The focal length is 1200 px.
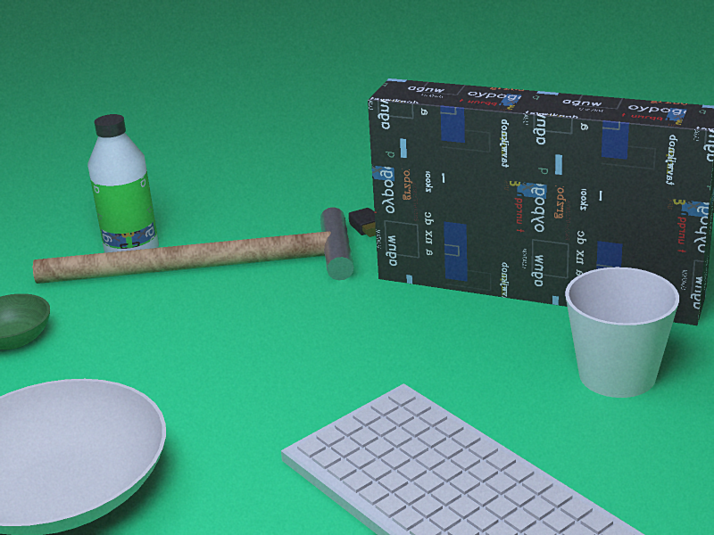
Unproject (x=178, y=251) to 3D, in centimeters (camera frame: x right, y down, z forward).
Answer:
(-18.2, -1.6, 122.5)

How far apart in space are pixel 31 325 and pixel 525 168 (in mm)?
490

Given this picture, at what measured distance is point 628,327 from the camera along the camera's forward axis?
955 mm

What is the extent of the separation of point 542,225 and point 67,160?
0.670m

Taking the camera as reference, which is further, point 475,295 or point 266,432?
point 475,295

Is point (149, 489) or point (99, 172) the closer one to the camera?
point (149, 489)

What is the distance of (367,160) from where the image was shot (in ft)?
4.736

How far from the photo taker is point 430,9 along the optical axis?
1930 mm

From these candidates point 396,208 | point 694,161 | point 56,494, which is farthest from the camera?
point 396,208

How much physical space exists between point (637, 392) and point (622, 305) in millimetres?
80

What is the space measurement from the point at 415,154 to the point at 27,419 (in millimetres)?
416

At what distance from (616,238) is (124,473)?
1.554 ft

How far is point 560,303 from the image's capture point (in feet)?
3.717

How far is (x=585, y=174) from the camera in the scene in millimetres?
1059

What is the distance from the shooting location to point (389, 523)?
34.19 inches

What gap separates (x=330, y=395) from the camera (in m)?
1.033

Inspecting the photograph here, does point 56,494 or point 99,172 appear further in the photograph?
point 99,172

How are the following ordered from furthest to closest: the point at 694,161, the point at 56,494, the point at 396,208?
the point at 396,208
the point at 694,161
the point at 56,494

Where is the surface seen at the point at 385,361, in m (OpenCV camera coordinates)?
(0.025, 0.084, 1.073)

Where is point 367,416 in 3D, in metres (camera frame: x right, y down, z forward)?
(0.008, 0.121, 0.976)

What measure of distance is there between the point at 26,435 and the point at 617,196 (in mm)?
543

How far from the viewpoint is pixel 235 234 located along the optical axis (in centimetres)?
130.2

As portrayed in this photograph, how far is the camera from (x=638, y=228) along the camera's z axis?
1065 millimetres
